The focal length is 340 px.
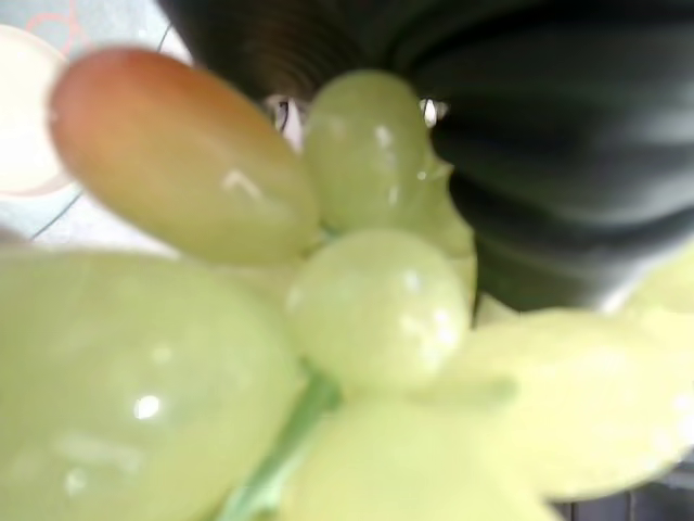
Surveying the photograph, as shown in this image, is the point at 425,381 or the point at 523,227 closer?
the point at 523,227

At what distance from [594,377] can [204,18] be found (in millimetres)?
113

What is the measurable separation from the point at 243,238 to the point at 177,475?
0.165 ft

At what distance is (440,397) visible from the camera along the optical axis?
0.291ft

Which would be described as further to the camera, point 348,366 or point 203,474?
point 348,366

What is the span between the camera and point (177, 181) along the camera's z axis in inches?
3.03

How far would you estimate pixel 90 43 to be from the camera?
484 mm

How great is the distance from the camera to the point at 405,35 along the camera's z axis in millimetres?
61

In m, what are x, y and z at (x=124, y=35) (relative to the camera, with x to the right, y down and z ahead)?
(-0.362, -0.385, 0.529)

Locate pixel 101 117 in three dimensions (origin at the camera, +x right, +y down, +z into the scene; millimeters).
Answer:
(-51, -33, 68)

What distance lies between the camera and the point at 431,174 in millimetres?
86

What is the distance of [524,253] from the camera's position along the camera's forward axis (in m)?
0.07

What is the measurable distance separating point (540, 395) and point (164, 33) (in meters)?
0.78

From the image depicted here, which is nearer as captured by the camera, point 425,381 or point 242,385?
point 242,385

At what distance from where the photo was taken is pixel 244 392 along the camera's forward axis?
0.07 metres

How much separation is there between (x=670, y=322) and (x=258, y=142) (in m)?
0.12

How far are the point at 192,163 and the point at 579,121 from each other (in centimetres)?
7.5

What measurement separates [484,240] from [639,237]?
0.089 feet

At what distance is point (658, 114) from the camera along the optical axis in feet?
0.16

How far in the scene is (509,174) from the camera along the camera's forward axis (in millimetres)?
63

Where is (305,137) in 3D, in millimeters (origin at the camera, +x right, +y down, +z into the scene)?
(-10, -29, 67)
